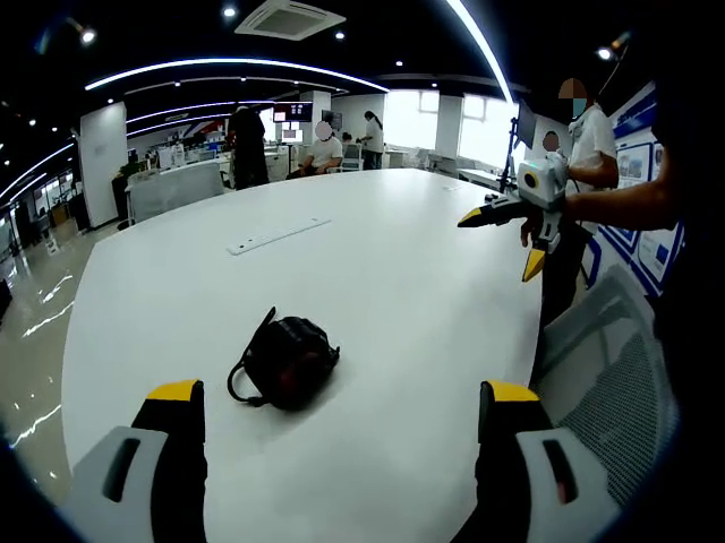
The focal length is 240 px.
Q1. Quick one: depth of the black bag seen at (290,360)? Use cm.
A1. 20.4

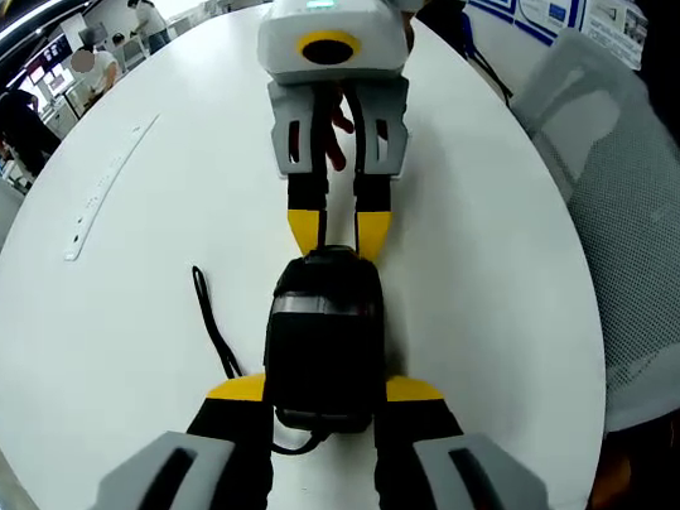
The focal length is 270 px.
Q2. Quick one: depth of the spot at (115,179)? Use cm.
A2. 29.7

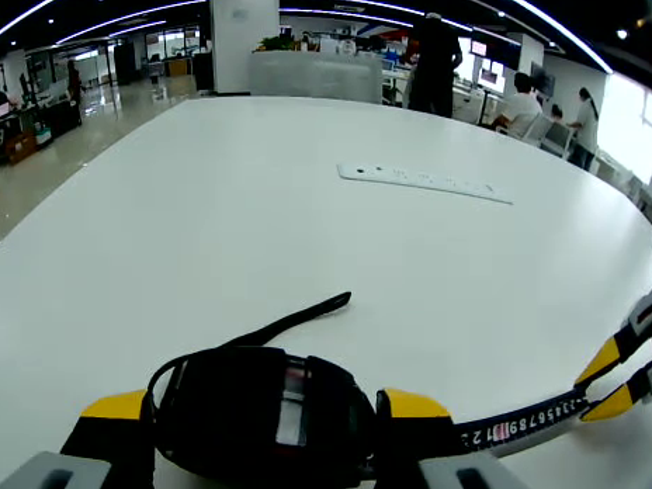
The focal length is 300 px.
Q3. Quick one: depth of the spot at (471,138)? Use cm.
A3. 74.9

